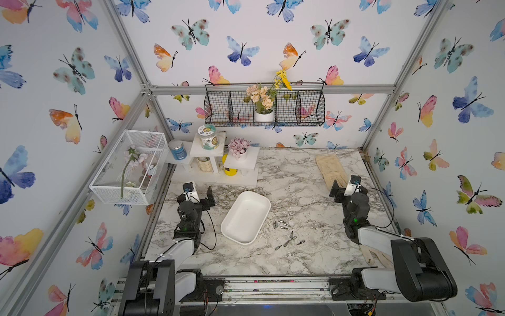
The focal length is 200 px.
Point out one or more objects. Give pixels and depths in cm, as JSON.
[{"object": "beige jar under shelf", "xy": [205, 164], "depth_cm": 105.9}, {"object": "white wire mesh basket", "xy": [131, 167], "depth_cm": 75.7}, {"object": "artificial flower stem", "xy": [134, 158], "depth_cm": 75.9}, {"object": "blue tin can", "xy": [179, 151], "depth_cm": 92.4}, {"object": "yellow round object", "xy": [231, 172], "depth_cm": 105.9}, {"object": "white pot with flowers", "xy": [263, 97], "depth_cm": 82.7}]
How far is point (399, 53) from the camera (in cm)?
85.1
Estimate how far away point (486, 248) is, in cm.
58.6
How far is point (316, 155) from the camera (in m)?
1.193
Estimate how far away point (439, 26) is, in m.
0.744
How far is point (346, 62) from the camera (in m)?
0.893
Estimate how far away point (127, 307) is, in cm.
40.7
